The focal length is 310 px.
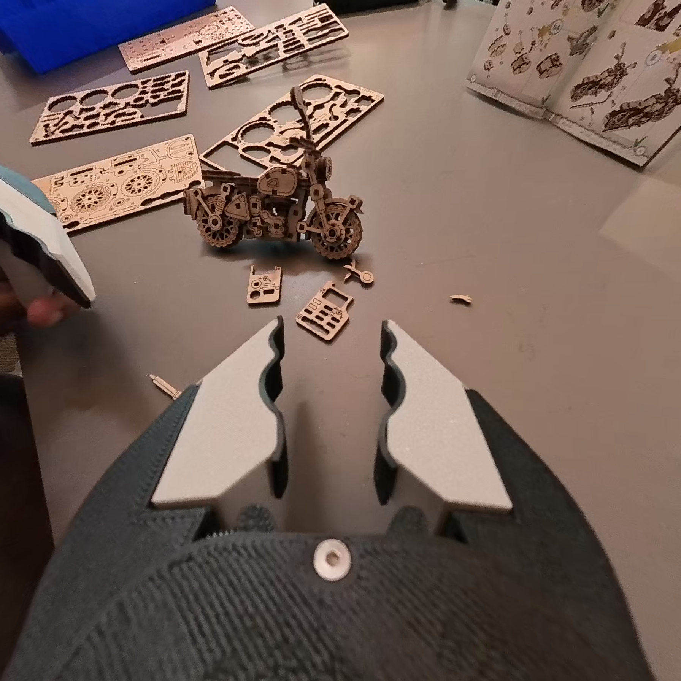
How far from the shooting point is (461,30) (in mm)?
357

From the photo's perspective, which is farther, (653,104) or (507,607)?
(653,104)

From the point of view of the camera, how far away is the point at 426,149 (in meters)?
0.265

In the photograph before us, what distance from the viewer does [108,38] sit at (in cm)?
41.1

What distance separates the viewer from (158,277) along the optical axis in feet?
0.728

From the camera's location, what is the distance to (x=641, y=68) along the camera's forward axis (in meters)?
0.217

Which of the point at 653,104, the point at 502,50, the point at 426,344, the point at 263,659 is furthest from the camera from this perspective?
the point at 502,50

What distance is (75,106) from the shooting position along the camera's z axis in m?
0.344

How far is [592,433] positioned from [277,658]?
17.3cm

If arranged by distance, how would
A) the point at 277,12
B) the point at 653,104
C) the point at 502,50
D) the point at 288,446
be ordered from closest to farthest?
1. the point at 288,446
2. the point at 653,104
3. the point at 502,50
4. the point at 277,12

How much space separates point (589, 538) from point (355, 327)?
146 mm

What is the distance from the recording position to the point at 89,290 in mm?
143

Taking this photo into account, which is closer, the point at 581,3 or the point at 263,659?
the point at 263,659

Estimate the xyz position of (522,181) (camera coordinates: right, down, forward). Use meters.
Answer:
(0.138, -0.120, 0.238)

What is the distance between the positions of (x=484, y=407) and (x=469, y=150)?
25.6cm

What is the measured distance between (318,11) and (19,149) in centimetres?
36.7

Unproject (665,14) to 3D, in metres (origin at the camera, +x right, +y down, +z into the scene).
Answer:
(0.206, -0.206, 0.204)

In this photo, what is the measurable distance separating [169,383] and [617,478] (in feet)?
0.776

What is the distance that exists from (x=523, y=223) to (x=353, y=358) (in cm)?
15.6

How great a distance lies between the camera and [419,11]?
0.389 metres

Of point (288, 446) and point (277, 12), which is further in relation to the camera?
point (277, 12)

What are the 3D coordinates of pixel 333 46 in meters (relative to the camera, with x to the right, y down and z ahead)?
(-0.009, -0.341, 0.366)

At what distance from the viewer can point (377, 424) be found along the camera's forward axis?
0.162m
